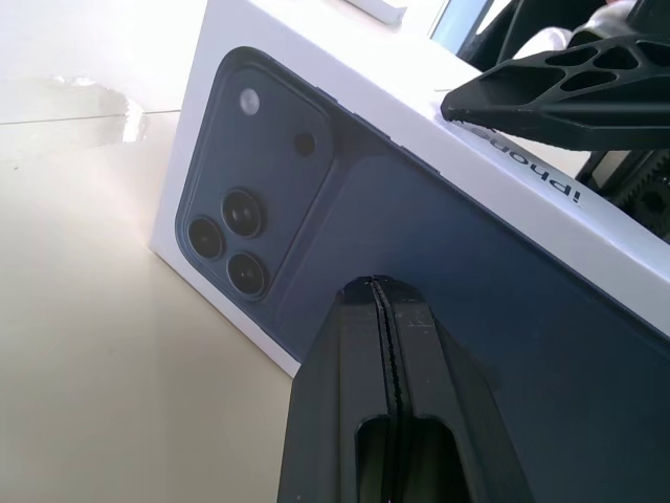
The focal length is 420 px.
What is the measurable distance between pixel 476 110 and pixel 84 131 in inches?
6.56

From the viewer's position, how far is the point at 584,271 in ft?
0.277

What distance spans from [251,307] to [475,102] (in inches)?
3.52

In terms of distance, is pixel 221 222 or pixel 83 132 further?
pixel 83 132

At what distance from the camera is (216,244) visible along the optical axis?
0.130 meters

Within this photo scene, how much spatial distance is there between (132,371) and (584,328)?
116 mm

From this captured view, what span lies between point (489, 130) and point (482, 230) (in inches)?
1.36

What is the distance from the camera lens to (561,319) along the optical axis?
0.290 feet

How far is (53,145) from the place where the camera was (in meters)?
0.167

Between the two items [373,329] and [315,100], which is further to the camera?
[315,100]

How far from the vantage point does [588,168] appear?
153 mm

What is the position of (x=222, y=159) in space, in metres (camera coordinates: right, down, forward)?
(-0.032, -0.027, 0.118)

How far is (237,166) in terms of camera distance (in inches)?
4.60

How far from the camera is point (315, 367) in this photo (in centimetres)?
6.9

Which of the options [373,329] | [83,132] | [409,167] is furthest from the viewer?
[83,132]

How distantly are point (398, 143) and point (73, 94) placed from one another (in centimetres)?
17.9

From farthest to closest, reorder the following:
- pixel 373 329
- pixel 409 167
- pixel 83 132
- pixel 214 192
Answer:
pixel 83 132, pixel 214 192, pixel 409 167, pixel 373 329

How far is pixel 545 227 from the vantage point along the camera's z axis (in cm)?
8.5

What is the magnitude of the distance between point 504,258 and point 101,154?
16.7 cm

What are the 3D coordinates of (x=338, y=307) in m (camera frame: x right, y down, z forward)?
(0.001, 0.010, 0.080)

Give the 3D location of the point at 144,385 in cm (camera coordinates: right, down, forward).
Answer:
(-5.3, 3.7, 11.6)

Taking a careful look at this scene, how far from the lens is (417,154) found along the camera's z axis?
9.1 centimetres

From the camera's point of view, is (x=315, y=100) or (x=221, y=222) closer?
(x=315, y=100)
